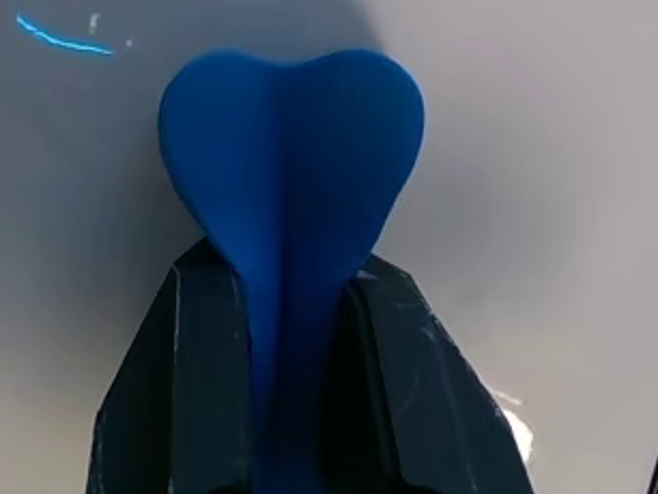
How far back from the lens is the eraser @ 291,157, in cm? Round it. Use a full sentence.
The eraser @ 291,157 lies at roughly 11 cm from the camera.
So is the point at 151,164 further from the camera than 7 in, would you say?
No
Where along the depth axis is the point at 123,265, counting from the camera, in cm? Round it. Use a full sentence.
The point at 123,265 appears at a camera distance of 13 cm.
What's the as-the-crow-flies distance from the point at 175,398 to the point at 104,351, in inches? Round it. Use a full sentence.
The distance separating the point at 175,398 and the point at 104,351 is roughly 2 in.
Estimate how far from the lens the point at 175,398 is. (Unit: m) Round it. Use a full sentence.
The camera is separated from the point at 175,398 by 0.08 m.
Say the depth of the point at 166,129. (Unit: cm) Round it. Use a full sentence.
The camera sees the point at 166,129 at a depth of 11 cm.
